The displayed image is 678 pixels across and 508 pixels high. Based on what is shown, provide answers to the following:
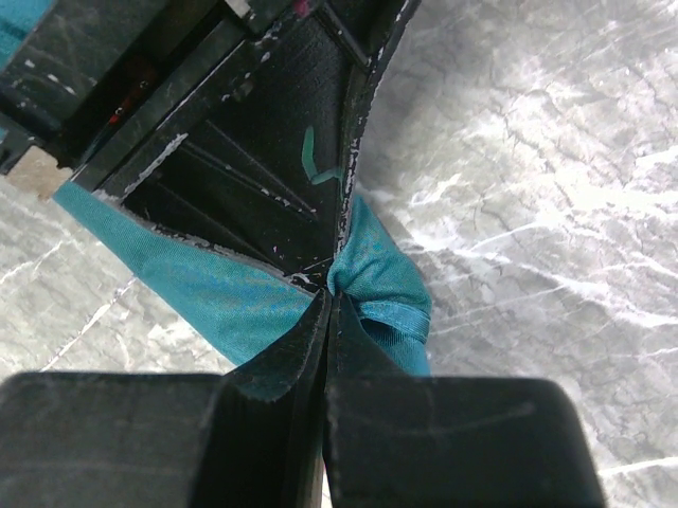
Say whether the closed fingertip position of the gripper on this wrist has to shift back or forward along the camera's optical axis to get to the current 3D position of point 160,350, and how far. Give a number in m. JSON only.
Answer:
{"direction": "forward", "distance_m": 0.033}

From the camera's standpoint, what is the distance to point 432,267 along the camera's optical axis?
0.156 metres

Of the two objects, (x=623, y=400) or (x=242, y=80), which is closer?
(x=242, y=80)

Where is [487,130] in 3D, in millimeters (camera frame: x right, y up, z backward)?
(48, 42, -143)

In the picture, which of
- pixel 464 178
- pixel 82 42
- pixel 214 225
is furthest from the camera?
pixel 464 178

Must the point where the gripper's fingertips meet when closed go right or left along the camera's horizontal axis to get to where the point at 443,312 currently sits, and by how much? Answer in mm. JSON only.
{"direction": "right", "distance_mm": 42}

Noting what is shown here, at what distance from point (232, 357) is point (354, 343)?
0.297 feet

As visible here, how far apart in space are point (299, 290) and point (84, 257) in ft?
0.330

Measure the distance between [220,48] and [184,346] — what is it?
0.459 ft

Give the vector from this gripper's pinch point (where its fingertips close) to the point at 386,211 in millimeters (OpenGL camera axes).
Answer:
(20, 33, -5)

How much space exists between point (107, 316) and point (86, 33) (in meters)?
0.150

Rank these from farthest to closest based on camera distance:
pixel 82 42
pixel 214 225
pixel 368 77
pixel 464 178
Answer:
pixel 464 178 → pixel 214 225 → pixel 368 77 → pixel 82 42

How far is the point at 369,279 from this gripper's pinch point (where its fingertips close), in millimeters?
16

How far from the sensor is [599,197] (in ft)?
0.467

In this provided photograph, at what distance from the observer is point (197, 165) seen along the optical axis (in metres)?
0.102

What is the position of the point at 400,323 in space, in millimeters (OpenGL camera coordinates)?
(19, -25, -143)

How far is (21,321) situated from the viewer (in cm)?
19.0

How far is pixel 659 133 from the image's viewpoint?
0.444 ft

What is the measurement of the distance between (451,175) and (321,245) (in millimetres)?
55

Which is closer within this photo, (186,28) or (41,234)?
(186,28)

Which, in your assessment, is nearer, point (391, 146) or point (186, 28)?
point (186, 28)

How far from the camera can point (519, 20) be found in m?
0.134

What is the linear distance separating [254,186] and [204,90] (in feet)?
0.115

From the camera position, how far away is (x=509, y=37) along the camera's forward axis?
0.445 ft

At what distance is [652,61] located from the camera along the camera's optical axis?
13.1 centimetres

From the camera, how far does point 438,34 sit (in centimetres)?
13.9

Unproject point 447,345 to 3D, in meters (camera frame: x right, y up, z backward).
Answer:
(0.039, -0.037, -0.162)
